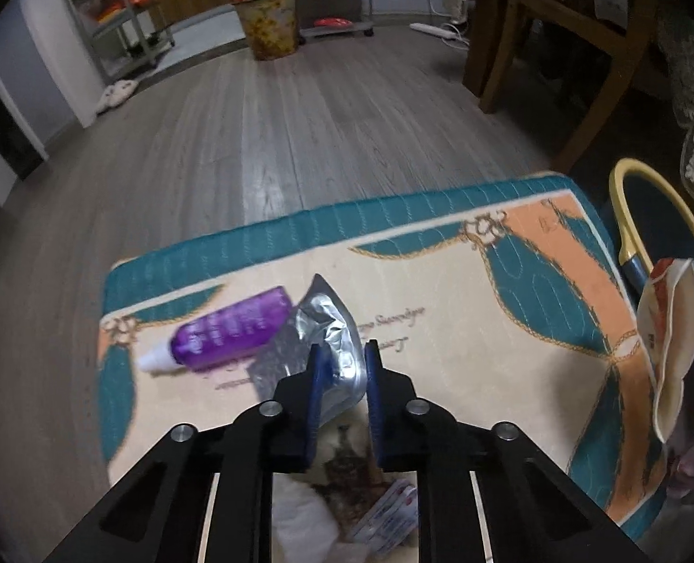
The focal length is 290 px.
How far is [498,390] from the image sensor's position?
0.556 feet

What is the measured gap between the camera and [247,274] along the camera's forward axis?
0.692 ft

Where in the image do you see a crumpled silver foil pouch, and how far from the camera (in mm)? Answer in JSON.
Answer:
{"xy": [319, 333], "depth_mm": 135}

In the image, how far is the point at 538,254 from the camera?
206 millimetres

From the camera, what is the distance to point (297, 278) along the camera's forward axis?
20.9cm

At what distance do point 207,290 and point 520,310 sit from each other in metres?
0.238

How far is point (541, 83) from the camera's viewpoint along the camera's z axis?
764 millimetres

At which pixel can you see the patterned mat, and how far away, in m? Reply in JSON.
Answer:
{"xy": [464, 309], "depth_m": 0.194}

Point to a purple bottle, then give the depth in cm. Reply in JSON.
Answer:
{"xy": [231, 335], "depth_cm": 16.5}

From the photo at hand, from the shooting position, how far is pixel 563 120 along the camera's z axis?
2.147 ft

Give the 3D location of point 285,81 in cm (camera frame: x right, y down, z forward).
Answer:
(-19.9, -64.2, 76.8)

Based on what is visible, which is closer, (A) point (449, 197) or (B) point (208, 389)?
(B) point (208, 389)

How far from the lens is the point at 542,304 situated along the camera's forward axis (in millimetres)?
190

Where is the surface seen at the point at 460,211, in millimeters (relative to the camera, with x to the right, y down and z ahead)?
(94, -58, 225)

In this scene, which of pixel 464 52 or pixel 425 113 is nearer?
pixel 425 113

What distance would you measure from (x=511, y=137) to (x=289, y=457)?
81.5 centimetres

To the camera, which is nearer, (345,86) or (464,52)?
(345,86)

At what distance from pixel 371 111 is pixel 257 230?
0.599 metres

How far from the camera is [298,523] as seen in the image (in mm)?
139

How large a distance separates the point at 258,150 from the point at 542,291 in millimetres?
639

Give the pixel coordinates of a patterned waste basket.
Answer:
(267,26)
